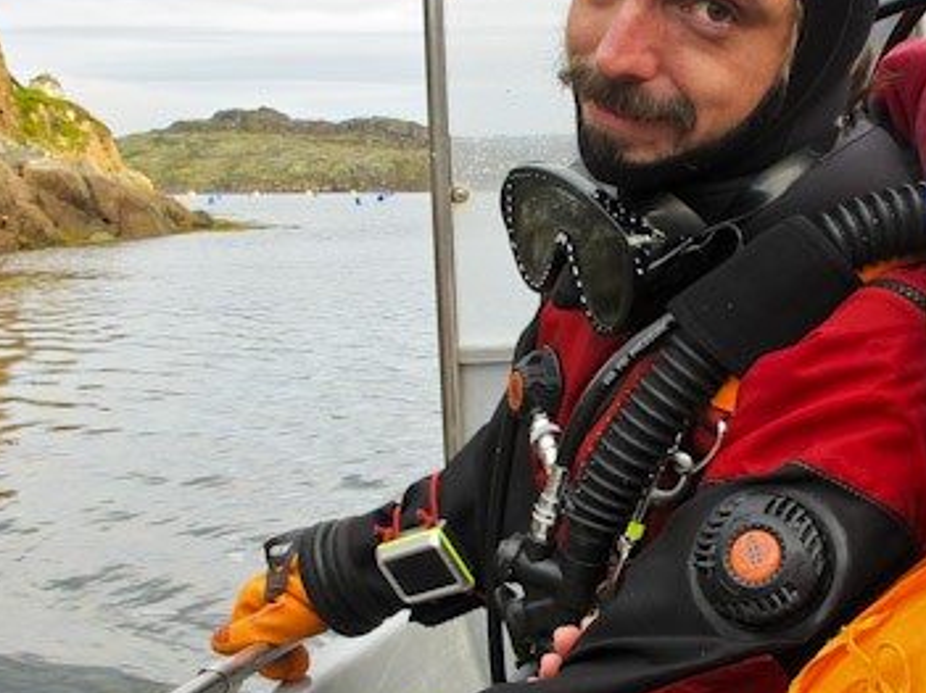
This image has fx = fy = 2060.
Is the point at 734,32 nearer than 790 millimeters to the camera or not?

no

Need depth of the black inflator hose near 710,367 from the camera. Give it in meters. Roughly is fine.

approx. 1.41 meters

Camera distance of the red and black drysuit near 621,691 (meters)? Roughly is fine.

approx. 1.29 meters

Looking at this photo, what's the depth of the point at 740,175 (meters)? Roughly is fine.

approx. 1.54 meters

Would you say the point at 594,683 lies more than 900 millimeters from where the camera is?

yes

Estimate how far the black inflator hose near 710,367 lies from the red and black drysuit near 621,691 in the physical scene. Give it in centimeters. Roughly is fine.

approx. 25 centimeters

